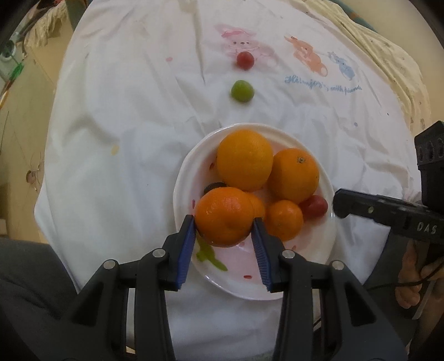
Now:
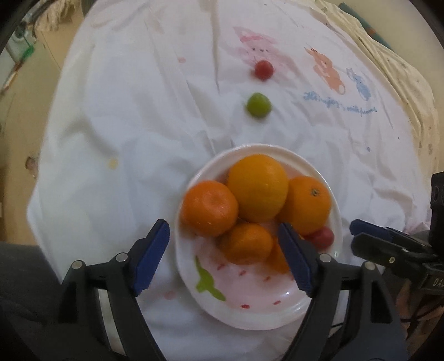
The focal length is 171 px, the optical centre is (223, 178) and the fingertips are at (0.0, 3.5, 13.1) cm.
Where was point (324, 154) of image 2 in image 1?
[310, 131]
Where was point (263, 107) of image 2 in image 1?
[246, 92]
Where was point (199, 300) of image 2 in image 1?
[203, 273]
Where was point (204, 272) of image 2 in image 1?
[203, 243]
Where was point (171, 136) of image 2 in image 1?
[165, 124]
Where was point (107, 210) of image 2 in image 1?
[112, 191]
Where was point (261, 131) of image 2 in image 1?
[247, 114]
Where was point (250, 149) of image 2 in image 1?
[236, 127]
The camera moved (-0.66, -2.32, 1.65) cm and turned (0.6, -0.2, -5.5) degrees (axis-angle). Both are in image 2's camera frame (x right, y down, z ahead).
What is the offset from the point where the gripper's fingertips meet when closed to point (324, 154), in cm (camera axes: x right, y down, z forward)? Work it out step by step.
Match in image 1: (310, 131)
Lens distortion: too large to triangulate
Depth ~ 22.5 cm
Right of the camera ~ 15.4 cm
Down from the camera ~ -3.6 cm
From the fingertips = (right, down, depth) - fingertips = (15.4, -3.6, 22.5) - (0.0, 3.5, 13.1) = (15.4, -7.1, 9.4) cm
Would the fingertips close on that exact spot? no
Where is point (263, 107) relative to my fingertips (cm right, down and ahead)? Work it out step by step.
Match in image 1: (246, 92)
Lens distortion: too large to triangulate
Depth ~ 19.7 cm
Right of the camera ~ 5.0 cm
Down from the camera ~ -8.8 cm
From the fingertips = (right, down, depth) - fingertips = (5.0, -8.8, 19.7) - (0.0, 3.5, 13.1) = (5.0, -12.3, 6.6) cm
Would the fingertips close on that exact spot? no
